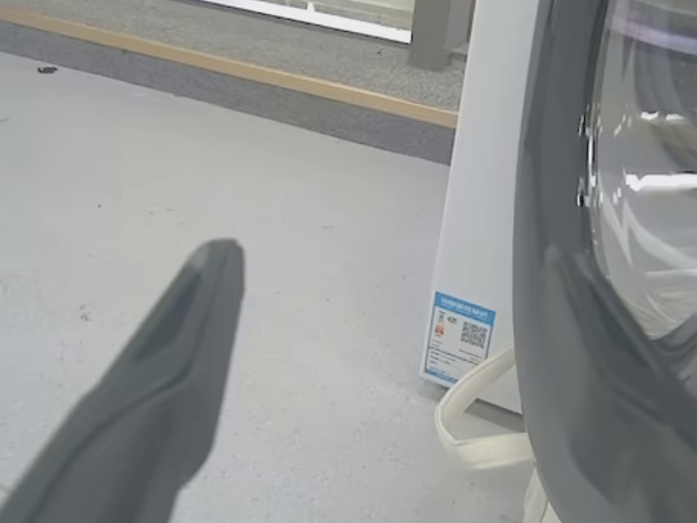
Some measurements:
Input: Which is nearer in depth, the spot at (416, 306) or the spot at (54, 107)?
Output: The spot at (416, 306)
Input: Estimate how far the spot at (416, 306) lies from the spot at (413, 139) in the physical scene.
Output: Approx. 0.44 m
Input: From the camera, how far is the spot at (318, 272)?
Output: Approx. 0.98 m
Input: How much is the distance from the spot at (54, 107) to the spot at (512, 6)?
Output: Approx. 1.03 m
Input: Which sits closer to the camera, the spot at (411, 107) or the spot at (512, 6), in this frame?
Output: The spot at (512, 6)
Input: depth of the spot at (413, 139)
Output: Approx. 1.28 m
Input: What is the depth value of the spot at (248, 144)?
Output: Approx. 1.30 m
